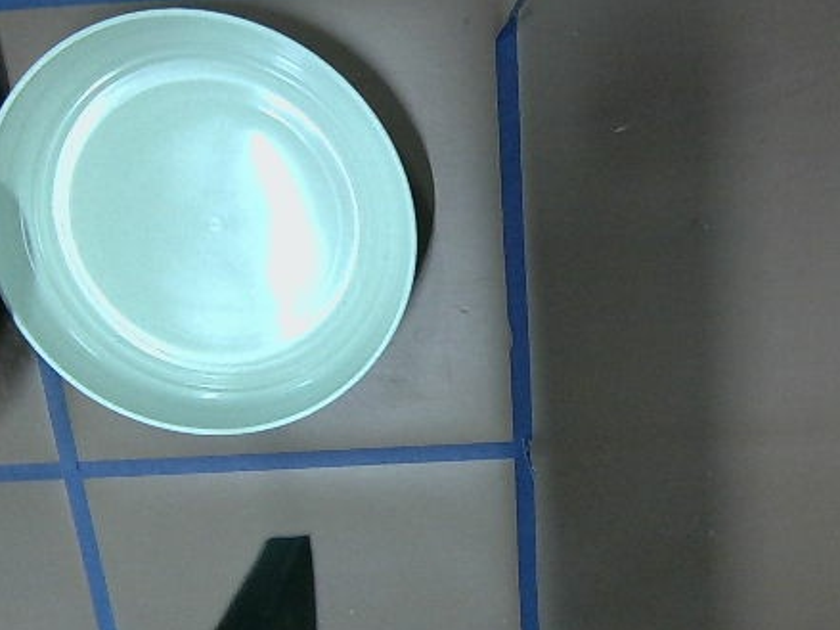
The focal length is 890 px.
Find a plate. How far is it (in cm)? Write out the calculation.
Position in the image: (201, 213)
Edge pixels: (198, 10), (198, 431)
Size in pixels = 431 - 10 = 421 px
Real size: about 19.8 cm
Distance = focal length * real size / size in pixels = 890 * 19.8 / 421 = 41.9 cm
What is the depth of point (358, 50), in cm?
40.0
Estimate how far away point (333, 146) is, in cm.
40.7
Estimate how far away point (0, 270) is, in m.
0.41
